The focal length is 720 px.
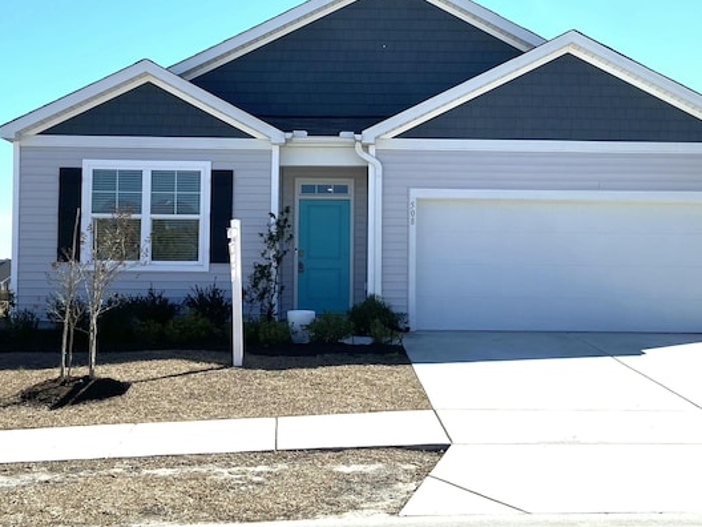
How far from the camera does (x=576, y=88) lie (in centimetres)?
1191

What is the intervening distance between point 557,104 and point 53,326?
9.05 meters

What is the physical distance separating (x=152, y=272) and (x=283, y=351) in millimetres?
3250

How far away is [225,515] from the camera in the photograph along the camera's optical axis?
15.2 ft

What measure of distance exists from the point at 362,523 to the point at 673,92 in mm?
9982

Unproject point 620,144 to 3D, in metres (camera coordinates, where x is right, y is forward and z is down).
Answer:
(4.50, 11.87, -1.99)

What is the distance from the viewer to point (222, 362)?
9388 millimetres

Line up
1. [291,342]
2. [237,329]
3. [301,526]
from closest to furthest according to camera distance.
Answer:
[301,526] < [237,329] < [291,342]

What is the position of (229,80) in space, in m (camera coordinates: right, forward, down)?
(-2.40, 14.26, -3.62)

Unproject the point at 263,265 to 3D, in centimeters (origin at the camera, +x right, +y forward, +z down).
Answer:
(-143, 1193, 3)

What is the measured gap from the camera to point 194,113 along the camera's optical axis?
12.1m

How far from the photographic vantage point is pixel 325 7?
14.2m

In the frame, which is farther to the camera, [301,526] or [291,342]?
[291,342]

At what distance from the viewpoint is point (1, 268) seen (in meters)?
31.9

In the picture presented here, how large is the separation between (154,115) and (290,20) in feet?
12.2

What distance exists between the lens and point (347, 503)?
4.81m

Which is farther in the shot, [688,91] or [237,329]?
[688,91]

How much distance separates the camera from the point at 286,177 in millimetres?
13421

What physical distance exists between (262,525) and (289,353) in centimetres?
555

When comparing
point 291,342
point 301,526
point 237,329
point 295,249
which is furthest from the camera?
point 295,249

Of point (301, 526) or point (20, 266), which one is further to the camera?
point (20, 266)

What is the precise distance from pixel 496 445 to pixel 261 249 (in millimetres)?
7031

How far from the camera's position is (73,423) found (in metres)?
6.79
